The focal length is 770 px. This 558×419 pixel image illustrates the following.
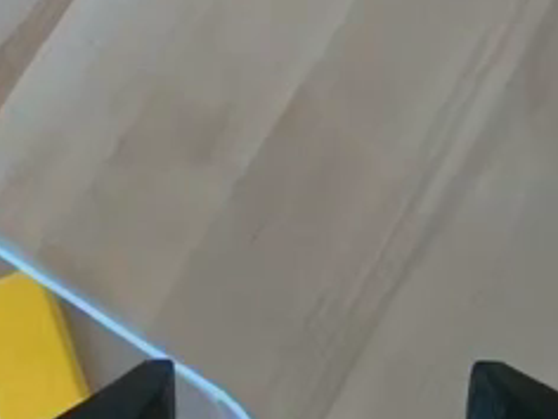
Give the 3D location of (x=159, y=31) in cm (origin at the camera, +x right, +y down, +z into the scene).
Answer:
(-4.4, -6.5, 28.7)

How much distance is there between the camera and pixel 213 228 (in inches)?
10.85

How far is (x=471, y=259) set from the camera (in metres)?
0.275

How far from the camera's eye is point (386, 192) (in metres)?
0.279

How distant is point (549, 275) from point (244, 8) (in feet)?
0.484

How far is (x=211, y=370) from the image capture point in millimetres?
268

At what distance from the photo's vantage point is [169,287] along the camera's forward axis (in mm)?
272

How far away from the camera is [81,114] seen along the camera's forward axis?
0.923ft

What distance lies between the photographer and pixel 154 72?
0.284 m

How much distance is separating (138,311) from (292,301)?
0.055 meters

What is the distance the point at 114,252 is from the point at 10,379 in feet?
0.187

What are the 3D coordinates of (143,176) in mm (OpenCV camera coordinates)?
(-49, -12, 278)

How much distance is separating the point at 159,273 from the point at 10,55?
0.098 metres

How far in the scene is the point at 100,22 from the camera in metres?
0.287

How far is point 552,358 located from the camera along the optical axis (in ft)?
0.885

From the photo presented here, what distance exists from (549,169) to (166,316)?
14.8cm

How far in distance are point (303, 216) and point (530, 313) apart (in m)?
0.088

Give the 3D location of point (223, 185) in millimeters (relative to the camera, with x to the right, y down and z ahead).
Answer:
(-20, -8, 278)
